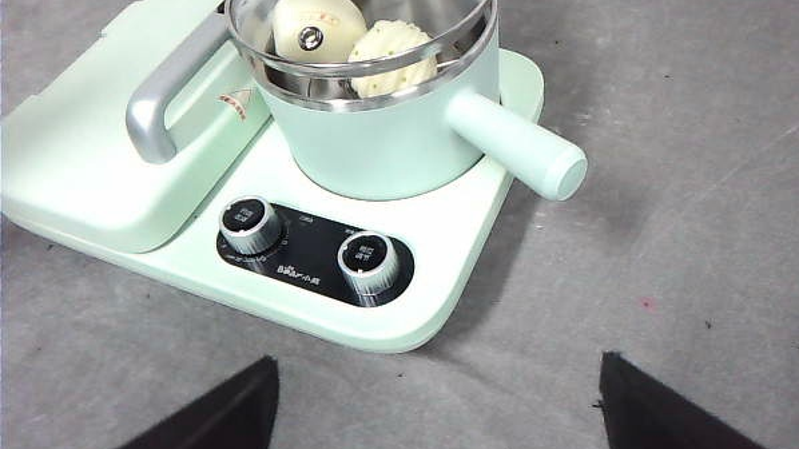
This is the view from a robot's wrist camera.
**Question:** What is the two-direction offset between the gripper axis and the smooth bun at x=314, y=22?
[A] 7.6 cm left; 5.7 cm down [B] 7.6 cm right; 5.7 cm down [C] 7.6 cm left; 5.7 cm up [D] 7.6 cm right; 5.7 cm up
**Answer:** C

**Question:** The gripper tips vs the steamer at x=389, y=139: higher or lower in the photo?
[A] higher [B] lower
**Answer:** B

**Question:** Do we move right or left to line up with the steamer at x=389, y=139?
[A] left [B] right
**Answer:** A

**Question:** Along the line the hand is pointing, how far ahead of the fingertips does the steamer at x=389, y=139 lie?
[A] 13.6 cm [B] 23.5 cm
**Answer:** B

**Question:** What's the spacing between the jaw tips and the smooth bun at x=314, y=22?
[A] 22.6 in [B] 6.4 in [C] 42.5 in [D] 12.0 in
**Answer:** D

